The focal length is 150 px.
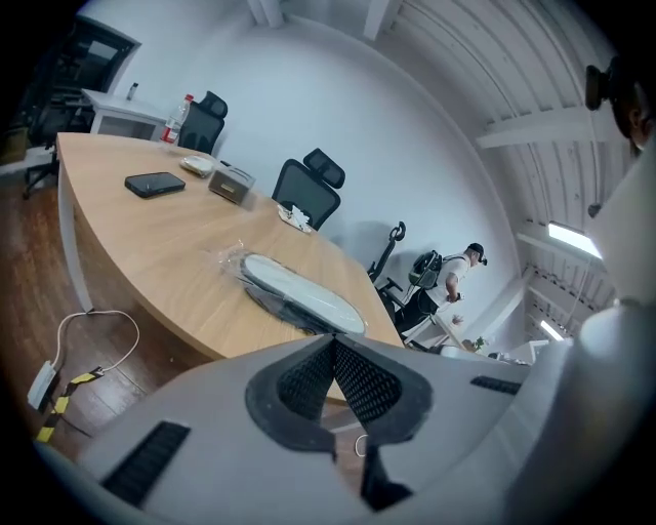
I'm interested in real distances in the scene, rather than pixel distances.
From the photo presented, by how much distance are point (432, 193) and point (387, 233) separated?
0.746m

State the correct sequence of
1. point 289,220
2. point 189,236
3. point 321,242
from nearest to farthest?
1. point 189,236
2. point 289,220
3. point 321,242

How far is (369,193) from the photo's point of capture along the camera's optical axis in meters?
1.557

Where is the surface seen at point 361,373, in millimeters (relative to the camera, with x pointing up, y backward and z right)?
(-65, -77, 18)

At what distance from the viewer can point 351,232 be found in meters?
1.702

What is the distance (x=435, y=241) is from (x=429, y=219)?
307 mm

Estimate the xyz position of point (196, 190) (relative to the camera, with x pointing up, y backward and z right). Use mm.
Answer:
(199, -330, -371)

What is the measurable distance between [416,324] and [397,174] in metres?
1.674

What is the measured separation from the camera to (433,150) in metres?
1.375

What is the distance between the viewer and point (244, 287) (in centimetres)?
22.7

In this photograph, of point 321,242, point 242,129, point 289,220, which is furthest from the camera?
point 242,129

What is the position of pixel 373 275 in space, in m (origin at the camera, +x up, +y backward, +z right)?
(-0.147, -1.575, 0.460)

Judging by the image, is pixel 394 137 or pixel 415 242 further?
pixel 415 242

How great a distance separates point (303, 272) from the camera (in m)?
0.406

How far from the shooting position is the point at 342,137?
4.357 ft

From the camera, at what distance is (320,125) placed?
1.269 meters

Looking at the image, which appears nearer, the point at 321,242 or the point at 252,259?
the point at 252,259

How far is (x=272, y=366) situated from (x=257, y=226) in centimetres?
44.1

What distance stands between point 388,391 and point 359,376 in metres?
0.024

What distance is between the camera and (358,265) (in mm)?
925

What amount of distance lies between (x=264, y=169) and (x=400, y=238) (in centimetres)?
158.0

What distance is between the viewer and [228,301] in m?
0.188
